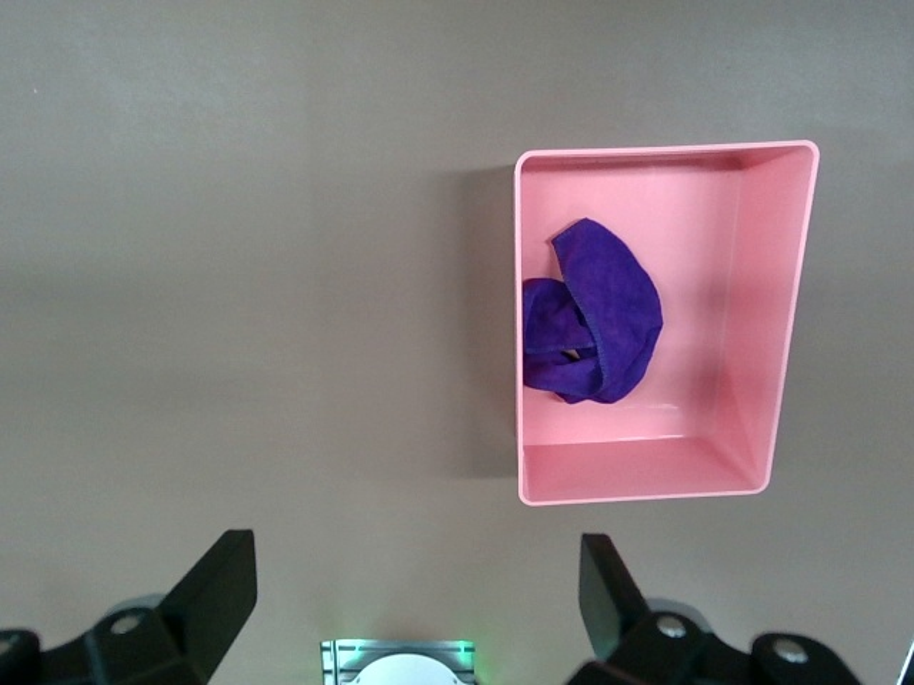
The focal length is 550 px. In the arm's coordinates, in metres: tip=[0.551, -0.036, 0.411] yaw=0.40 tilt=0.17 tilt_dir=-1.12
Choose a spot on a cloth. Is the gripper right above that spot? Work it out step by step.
Cloth: pixel (593, 316)
Where the gripper would land: (441, 287)
Error right in the picture ≈ 0.143 m
Error up in the picture ≈ -0.019 m
Picture right, in the arm's axes = (cos(yaw), sin(yaw)) = (cos(0.40), sin(0.40)) = (0.921, 0.389)
Picture up, in the arm's axes = (-sin(yaw), cos(yaw)) = (-0.389, 0.921)
Move = error right · picture right + error up · picture up = 0.143 · (0.921, 0.389) + (-0.019) · (-0.389, 0.921) = (0.139, 0.038) m
Target = tip + move = (0.551, -0.036) + (0.139, 0.038) = (0.690, 0.002) m
Length of the move = √(0.139² + 0.038²) = 0.144 m
Lined up (within 0.02 m)? 0.144 ≥ 0.02, so no
